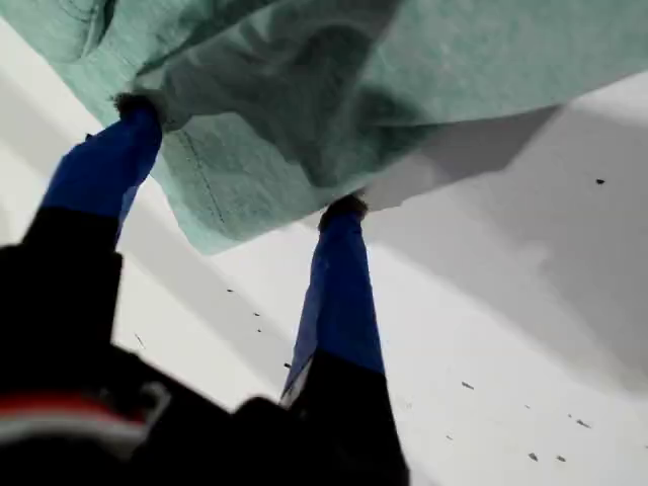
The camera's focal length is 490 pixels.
Prompt: Report the depth difference of the spot at pixel (177, 320) with respect to the spot at pixel (501, 390).
Response: 5.6 cm

Prompt: Report the depth difference of the spot at pixel (123, 322) with respect to the spot at pixel (480, 470).
Response: 4.3 cm

Prompt: Report the depth difference of the spot at pixel (138, 219) with respect to the spot at pixel (484, 221).
Response: 6.2 cm

Prompt: how far away is the spot at pixel (391, 189) from the camera in this shot
Response: 14.1 cm

Prompt: In three-dimensional space, how far apart are the spot at pixel (501, 390) and the spot at pixel (177, 320)?
Response: 14.0 cm

